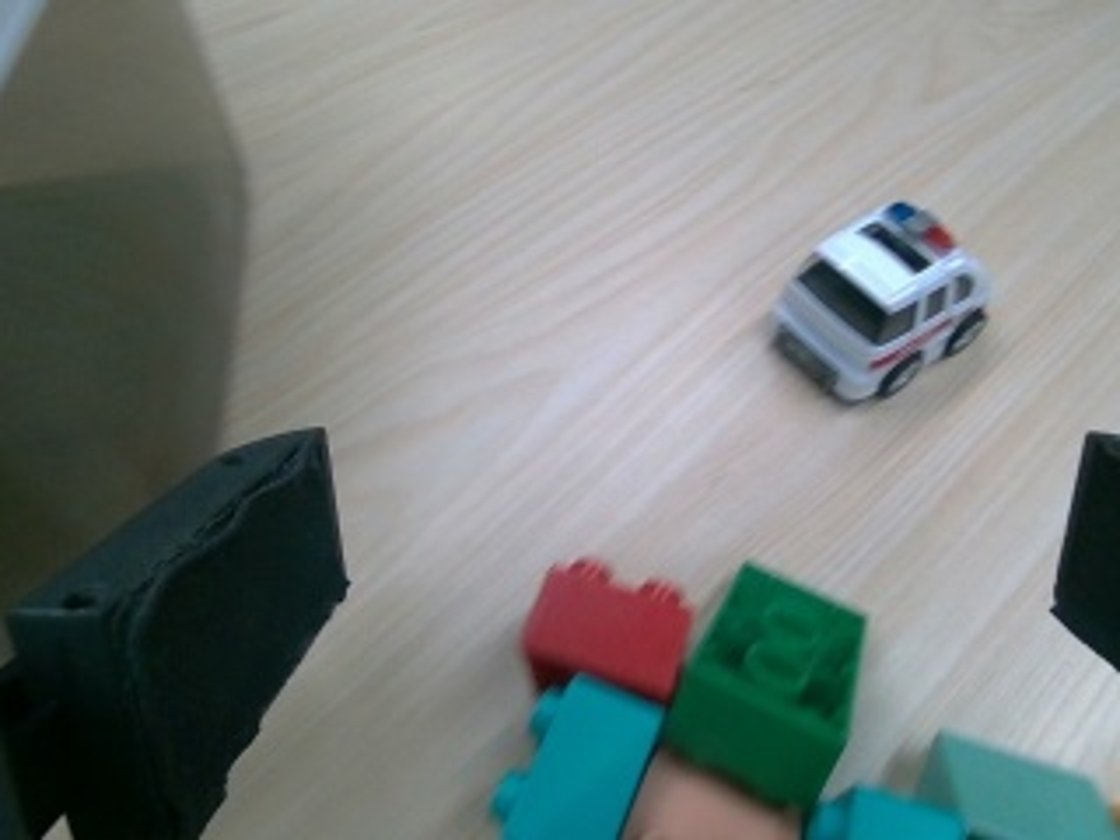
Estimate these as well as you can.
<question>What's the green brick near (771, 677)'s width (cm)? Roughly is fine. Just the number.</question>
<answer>3</answer>
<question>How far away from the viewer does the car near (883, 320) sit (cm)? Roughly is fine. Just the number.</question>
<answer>20</answer>
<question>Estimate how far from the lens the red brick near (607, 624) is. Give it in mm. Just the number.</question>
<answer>152</answer>
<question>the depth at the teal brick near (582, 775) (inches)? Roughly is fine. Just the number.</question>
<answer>5</answer>
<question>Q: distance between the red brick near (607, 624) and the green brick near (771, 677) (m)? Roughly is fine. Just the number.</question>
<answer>0.03</answer>
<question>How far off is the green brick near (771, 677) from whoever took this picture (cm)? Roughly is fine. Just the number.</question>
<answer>15</answer>
